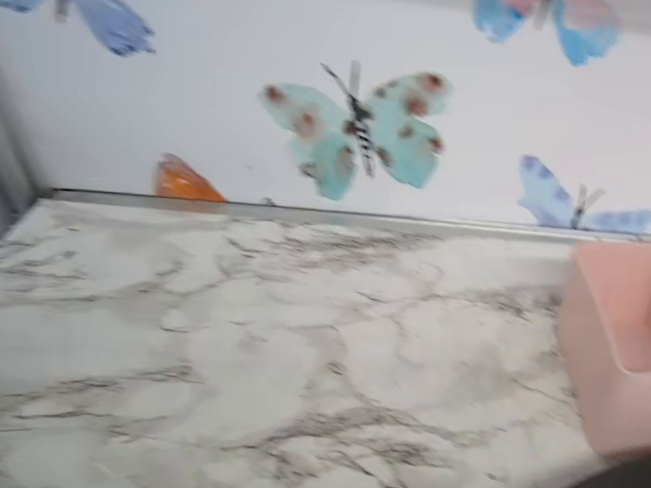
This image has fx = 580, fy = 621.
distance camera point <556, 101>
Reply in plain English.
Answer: 46cm or so.
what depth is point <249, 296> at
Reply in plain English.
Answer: Roughly 44cm from the viewpoint.
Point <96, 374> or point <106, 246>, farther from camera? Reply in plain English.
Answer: It's point <106, 246>.
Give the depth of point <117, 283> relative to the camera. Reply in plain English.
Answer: 47cm.
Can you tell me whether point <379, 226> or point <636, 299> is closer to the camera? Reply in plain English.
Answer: Point <636, 299> sits closer.
